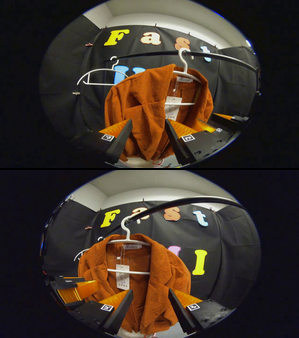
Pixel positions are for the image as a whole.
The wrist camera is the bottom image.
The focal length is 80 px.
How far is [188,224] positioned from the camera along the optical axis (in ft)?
2.218

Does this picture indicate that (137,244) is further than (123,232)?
No

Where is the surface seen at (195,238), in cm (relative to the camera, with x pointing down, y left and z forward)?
(-20.9, -48.2, 65.8)

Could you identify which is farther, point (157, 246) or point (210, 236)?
point (210, 236)

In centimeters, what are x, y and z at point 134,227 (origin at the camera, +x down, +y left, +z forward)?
(-35.8, 16.6, 74.4)

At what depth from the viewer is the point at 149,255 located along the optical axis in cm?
20.5

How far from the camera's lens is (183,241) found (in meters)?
0.673

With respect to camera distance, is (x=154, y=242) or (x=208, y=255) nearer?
(x=154, y=242)

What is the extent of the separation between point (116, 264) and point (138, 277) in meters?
0.079

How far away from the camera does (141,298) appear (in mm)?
196

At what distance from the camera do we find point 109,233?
0.314 metres

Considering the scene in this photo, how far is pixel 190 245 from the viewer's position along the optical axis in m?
0.661

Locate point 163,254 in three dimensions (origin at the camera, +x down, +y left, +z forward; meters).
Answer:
(-0.005, -0.033, 0.186)

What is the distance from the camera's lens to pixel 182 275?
0.189 m

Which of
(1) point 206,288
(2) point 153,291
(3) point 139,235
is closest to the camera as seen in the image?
(2) point 153,291

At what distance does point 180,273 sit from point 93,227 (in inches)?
49.01

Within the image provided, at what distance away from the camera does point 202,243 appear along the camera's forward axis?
64.4 cm

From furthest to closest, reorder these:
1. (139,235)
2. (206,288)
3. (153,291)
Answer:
1. (206,288)
2. (139,235)
3. (153,291)

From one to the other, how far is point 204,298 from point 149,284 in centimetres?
94.0

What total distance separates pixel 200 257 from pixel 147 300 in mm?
712

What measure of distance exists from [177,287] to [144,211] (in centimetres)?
24.1

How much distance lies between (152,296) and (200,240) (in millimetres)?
783

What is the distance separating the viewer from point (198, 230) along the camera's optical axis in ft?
2.159
